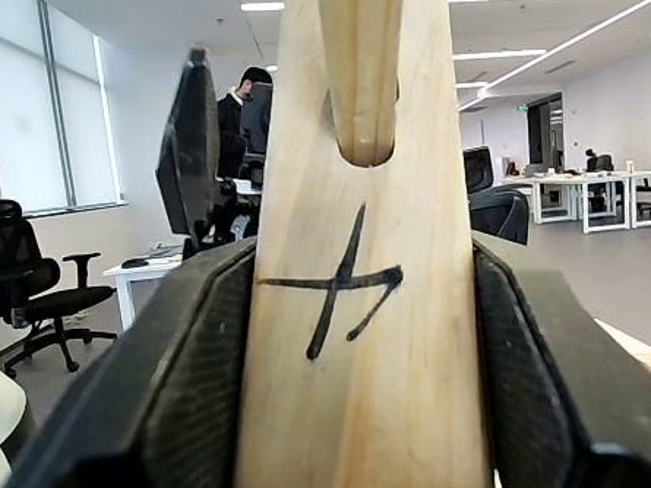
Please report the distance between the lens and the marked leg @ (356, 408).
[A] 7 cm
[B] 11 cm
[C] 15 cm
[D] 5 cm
A

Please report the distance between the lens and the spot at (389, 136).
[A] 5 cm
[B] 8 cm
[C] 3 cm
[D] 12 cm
B

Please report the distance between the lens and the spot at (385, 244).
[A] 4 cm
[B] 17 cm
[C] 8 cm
C

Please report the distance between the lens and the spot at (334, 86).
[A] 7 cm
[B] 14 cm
A

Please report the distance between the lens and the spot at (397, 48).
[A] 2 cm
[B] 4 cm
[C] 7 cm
C

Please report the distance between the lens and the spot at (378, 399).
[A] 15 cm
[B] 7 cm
B

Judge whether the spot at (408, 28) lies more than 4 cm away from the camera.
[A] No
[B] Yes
B

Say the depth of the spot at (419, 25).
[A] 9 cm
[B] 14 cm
A

